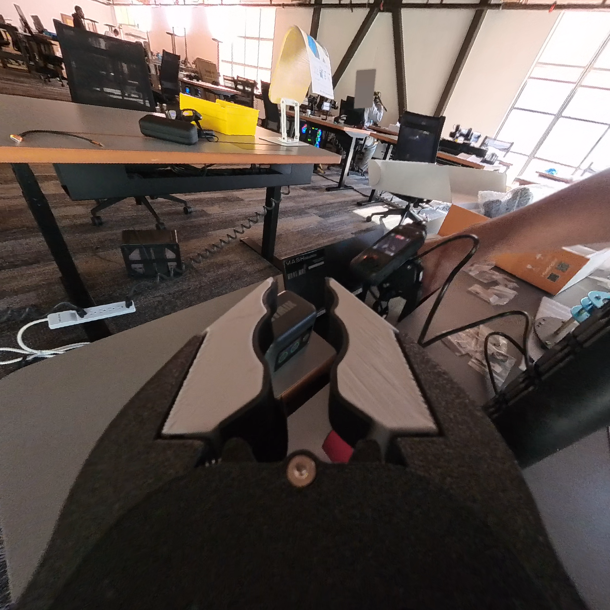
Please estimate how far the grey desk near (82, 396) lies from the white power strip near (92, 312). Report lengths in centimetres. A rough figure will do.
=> Looks like 101 cm.
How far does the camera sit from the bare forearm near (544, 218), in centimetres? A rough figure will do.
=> Roughly 29 cm from the viewpoint.
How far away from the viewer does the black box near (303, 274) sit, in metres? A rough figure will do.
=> I'd estimate 0.35 m.
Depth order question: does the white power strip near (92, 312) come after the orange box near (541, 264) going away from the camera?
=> yep
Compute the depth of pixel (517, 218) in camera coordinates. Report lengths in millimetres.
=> It's 308 mm away.
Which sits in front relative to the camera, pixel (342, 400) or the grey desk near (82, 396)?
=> Pixel (342, 400) sits closer.
